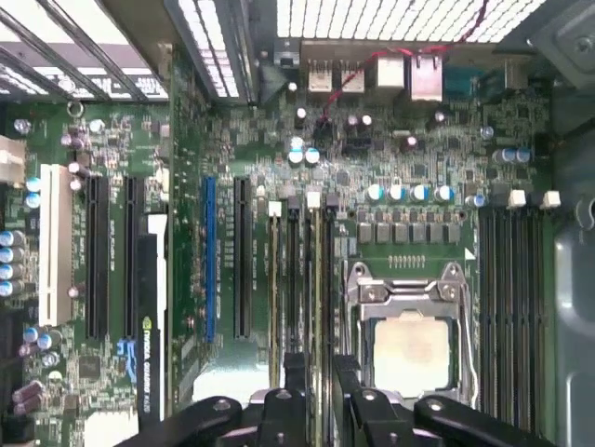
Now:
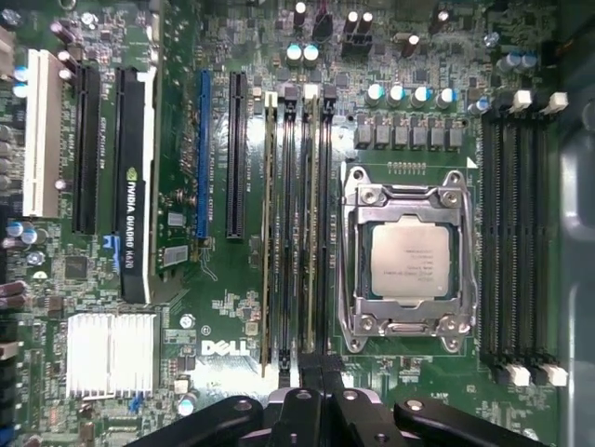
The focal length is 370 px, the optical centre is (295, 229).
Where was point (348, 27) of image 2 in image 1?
[347, 128]
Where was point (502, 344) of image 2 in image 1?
hidden
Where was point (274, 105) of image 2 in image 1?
[278, 215]
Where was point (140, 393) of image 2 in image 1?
out of view
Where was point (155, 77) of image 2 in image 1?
[166, 226]
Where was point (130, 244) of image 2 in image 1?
[147, 389]
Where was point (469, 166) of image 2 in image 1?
[466, 257]
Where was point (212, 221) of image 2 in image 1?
[220, 318]
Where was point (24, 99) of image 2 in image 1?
[37, 209]
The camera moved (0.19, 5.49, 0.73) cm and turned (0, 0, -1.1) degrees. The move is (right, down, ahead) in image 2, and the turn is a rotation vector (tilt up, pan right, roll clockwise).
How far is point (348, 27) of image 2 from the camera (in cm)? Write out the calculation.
Same point in image 1: (347, 128)
Lens distortion: small
Corrected for the turn = (347, 128) rotated by (0, 0, 1.1) degrees = (349, 129)
Parallax in y = 129 − 27 = 102 px
Pixels from centre = 129 − 229 = -100 px
Depth = (focal length × move down − pixels from centre × move ahead) ÷ parallax = (370 × 5.49 − (-100) × 0.73) ÷ 102 = (2031.3 − (-73)) ÷ 102 = 2104.3 ÷ 102 = 20.6 cm
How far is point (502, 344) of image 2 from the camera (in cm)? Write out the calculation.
Same point in image 1: hidden, so can't triangulate
Depth ≈ 20.5 cm
